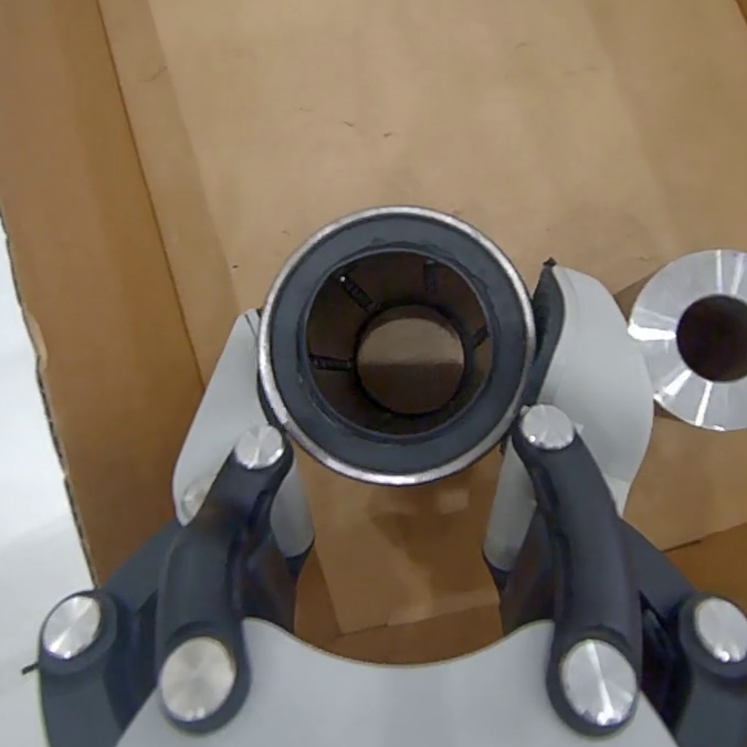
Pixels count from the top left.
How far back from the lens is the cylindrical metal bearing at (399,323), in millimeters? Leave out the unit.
159
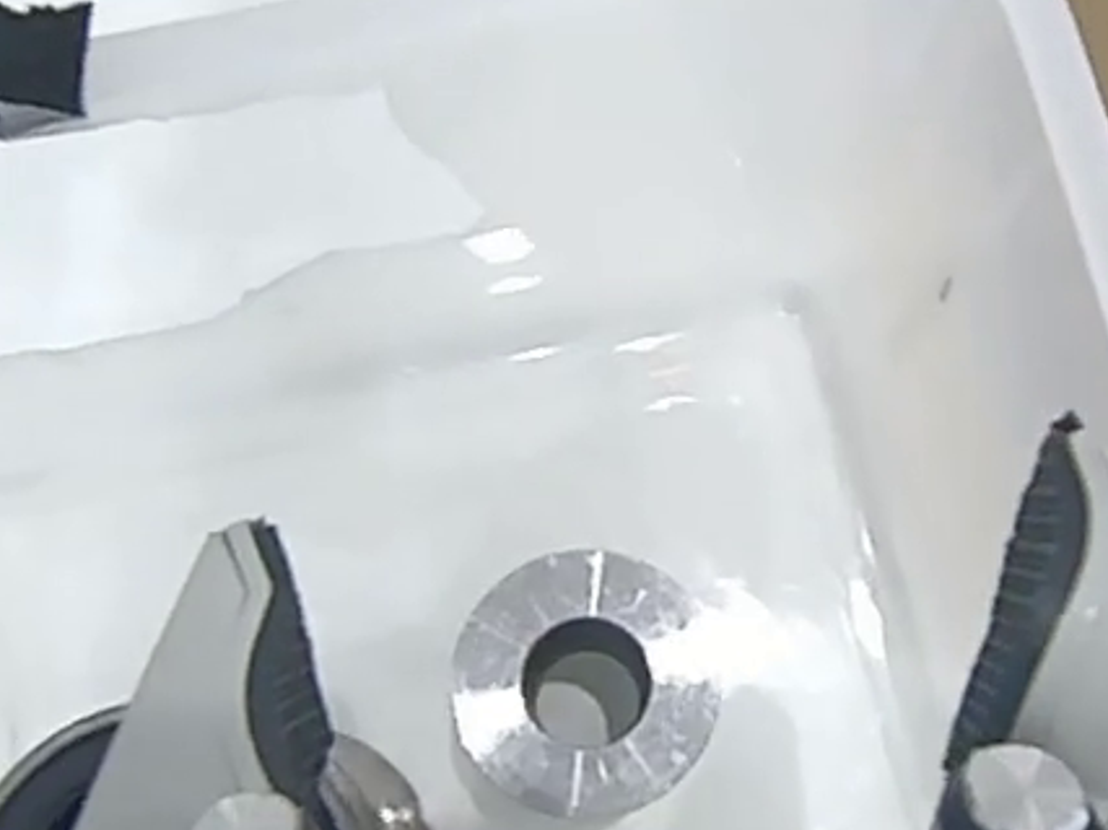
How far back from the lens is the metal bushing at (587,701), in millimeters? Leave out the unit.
185
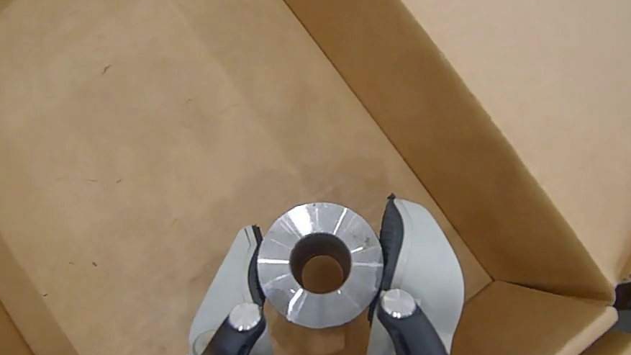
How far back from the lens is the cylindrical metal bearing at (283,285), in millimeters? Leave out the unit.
108
